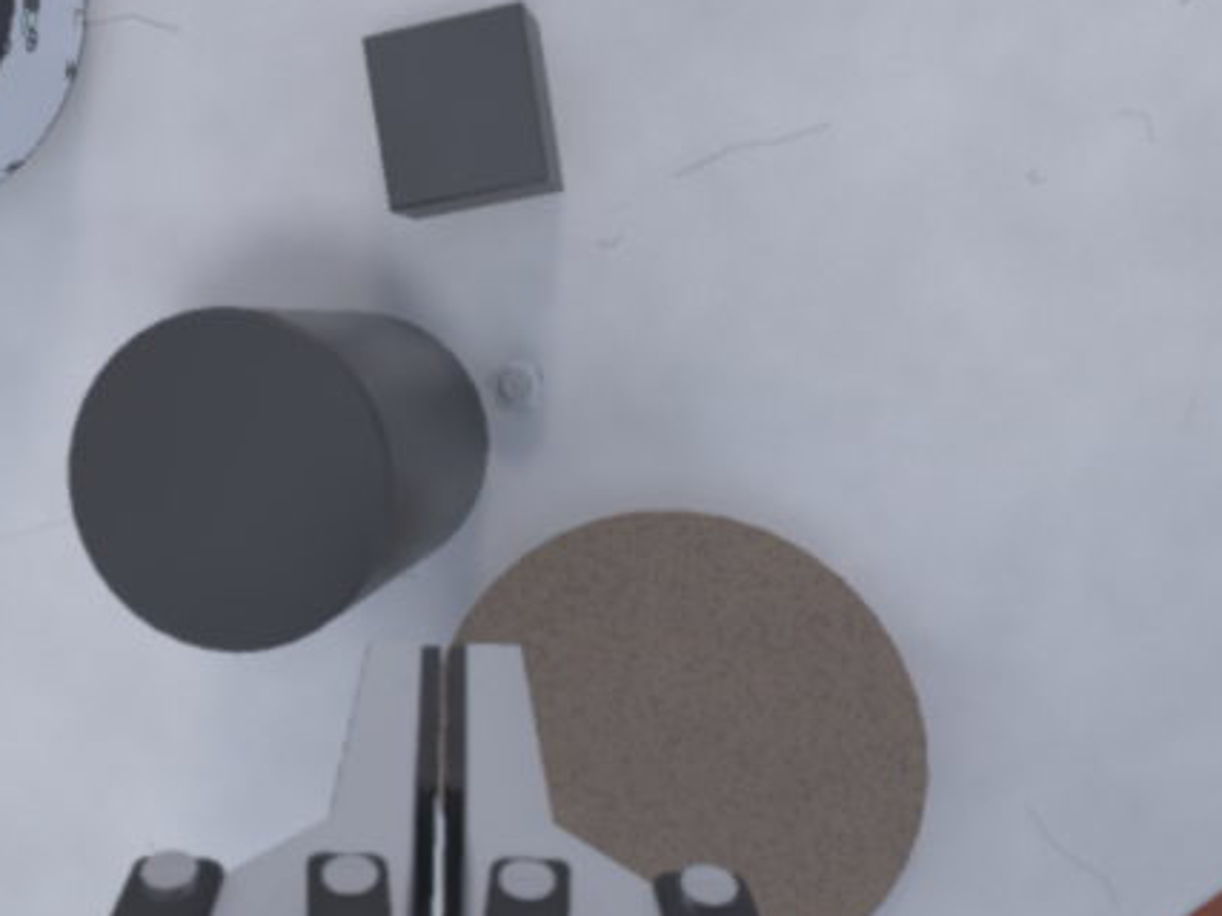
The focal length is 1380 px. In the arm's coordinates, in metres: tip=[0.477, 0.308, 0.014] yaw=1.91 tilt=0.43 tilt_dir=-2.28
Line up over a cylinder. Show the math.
Cylinder: at (270, 468)
Going straight down, the gripper lands at: (576, 558)
Error right in the image ≈ -0.037 m
Error up in the image ≈ 0.022 m
Image right, in the arm's axes = (cos(yaw), sin(yaw)) = (cos(1.91), sin(1.91)) = (-0.333, 0.943)
Image up, in the arm's axes = (-sin(yaw), cos(yaw)) = (-0.943, -0.333)
Move = error right × image right + error up × image up = -0.037 × (-0.333, 0.943) + 0.022 × (-0.943, -0.333) = (-0.008, -0.042) m
Target = tip + move = (0.477, 0.308) + (-0.008, -0.042) = (0.469, 0.266) m
Length of the move = √((-0.008)² + (-0.042)²) = 0.043 m
Already lined up (within 0.02 m)? 0.043 ≥ 0.02, so no
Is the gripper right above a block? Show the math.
Block: at (465, 113)
Going straight down, the gripper lands at: (576, 558)
Error right in the image ≈ -0.020 m
Error up in the image ≈ 0.081 m
Image right, in the arm's axes = (cos(yaw), sin(yaw)) = (cos(1.91), sin(1.91)) = (-0.333, 0.943)
Image up, in the arm's axes = (-sin(yaw), cos(yaw)) = (-0.943, -0.333)
Move = error right × image right + error up × image up = -0.020 × (-0.333, 0.943) + 0.081 × (-0.943, -0.333) = (-0.070, -0.046) m
Target = tip + move = (0.477, 0.308) + (-0.070, -0.046) = (0.407, 0.262) m
Length of the move = √((-0.070)² + (-0.046)²) = 0.084 m
Lined up (within 0.02 m)? 0.084 ≥ 0.02, so no
